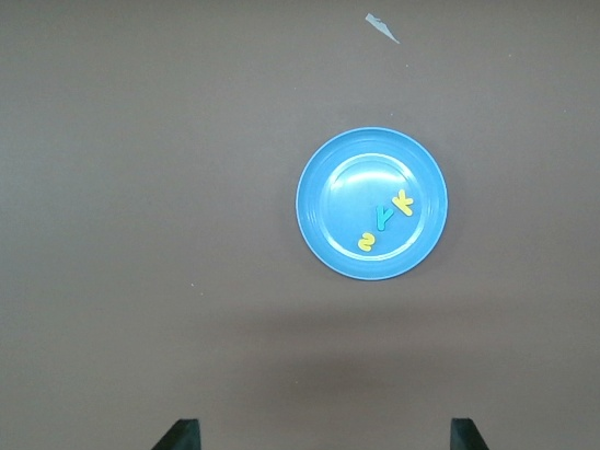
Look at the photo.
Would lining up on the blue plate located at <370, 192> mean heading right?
Yes.
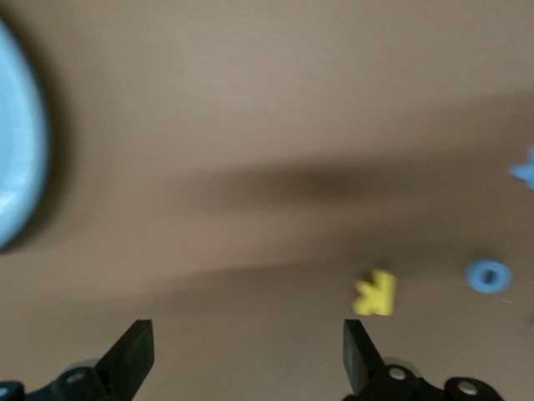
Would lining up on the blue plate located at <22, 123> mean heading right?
No.
